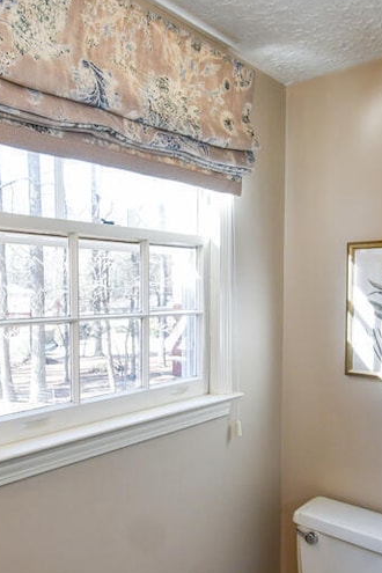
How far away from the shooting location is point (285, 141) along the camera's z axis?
206 cm

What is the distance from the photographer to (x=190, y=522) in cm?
158

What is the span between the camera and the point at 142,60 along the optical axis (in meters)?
1.38

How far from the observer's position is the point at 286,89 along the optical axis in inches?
81.1

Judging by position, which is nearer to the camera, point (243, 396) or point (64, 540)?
point (64, 540)

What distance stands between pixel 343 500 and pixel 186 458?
70 cm

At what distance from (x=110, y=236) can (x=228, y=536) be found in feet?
3.79

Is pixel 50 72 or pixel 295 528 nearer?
pixel 50 72

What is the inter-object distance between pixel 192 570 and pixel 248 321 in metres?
0.88

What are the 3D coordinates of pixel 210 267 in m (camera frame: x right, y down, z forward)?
(0.06, -0.06, 1.75)

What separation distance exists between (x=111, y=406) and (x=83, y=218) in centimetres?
53

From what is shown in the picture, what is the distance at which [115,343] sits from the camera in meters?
1.45

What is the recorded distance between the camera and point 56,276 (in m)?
1.30

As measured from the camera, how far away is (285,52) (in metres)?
1.79

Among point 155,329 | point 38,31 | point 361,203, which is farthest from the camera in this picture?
point 361,203

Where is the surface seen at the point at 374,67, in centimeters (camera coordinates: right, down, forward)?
(63, -74, 186)

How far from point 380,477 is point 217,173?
47.9 inches

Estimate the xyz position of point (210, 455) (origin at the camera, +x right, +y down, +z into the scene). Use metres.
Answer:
(0.06, 0.58, 1.68)

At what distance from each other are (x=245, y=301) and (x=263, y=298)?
0.39 feet

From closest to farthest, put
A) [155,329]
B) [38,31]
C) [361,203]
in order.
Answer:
[38,31], [155,329], [361,203]

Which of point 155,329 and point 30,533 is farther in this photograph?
point 155,329

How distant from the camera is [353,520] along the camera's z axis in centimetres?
169

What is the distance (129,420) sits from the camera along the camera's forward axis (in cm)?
137
